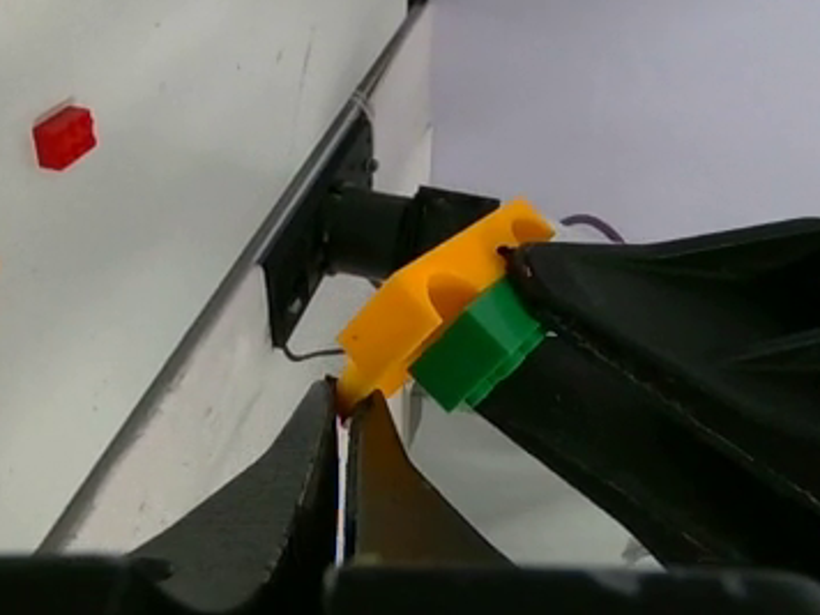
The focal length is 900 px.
Query: If the robot grabbed the orange-yellow lego at (434, 289) when it meant to grab the tiny red brick at (65, 137), did it err to the left or right?
Result: right
Query: Would a camera move just long enough to touch the tiny red brick at (65, 137) be too short to touch the orange-yellow lego at (434, 289)?
Result: no
Query: If you crop this photo from the top edge downward, is the green lego brick at (489, 339) the last of the two to be cut away, compared with the tiny red brick at (65, 137)?
Result: yes
Query: Compared with the green lego brick at (489, 339), does the tiny red brick at (65, 137) need the focus ring turned more toward minimum focus?
Result: no
Query: Going straight to the tiny red brick at (65, 137) from the green lego brick at (489, 339), does the wrist move toward the image's right or left side?
Result: left
Query: With y measured downward from the top of the image, whose center has the higher y number, the orange-yellow lego at (434, 289) or the tiny red brick at (65, 137)?
Result: the orange-yellow lego
